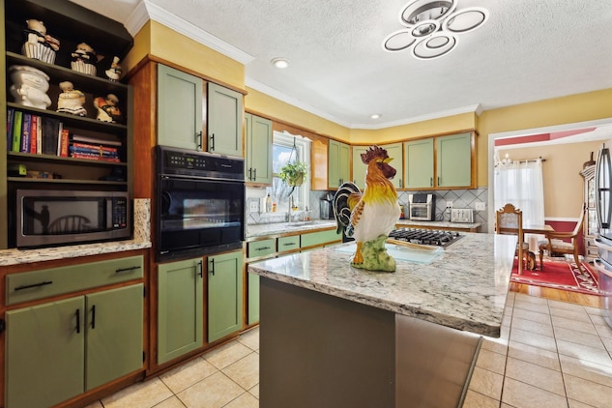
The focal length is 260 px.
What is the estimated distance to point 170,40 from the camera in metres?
1.90

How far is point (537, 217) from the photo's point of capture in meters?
5.99

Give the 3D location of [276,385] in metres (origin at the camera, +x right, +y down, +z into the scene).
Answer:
(-0.13, 0.79, 1.15)

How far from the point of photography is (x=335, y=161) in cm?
410

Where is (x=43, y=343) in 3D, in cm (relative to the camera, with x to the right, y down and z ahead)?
(-142, 75, 143)

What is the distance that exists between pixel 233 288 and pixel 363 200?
5.37 feet

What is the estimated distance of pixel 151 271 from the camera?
5.94ft

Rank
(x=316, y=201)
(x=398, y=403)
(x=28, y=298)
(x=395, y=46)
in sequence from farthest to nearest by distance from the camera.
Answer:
(x=316, y=201) → (x=395, y=46) → (x=28, y=298) → (x=398, y=403)

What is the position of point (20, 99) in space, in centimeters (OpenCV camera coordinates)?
(-178, -65, 164)

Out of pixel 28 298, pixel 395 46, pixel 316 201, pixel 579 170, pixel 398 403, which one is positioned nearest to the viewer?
pixel 398 403

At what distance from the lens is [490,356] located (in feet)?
6.94

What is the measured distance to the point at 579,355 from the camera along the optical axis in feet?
6.82

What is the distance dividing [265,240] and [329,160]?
1917 millimetres

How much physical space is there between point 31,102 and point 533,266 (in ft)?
20.7

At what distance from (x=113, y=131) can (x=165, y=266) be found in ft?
3.90

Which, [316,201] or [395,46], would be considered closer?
[395,46]

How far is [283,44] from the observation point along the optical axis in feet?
7.26

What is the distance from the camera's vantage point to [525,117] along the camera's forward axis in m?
3.51

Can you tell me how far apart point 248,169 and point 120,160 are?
3.65 feet

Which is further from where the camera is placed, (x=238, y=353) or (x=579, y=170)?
(x=579, y=170)

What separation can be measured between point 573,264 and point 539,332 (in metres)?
3.44

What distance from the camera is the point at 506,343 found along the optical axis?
7.52 ft
